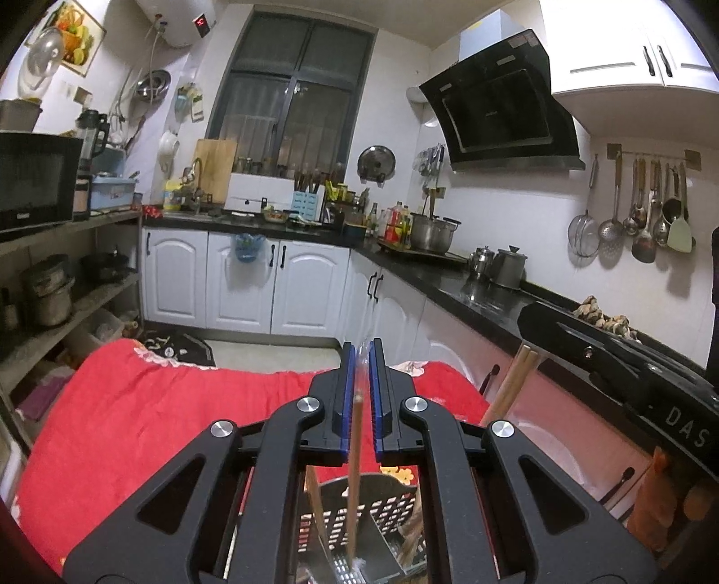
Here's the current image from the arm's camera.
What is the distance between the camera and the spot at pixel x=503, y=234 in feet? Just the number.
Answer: 4.0
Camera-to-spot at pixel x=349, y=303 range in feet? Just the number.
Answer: 5.2
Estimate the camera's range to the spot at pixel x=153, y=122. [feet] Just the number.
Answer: 3.9
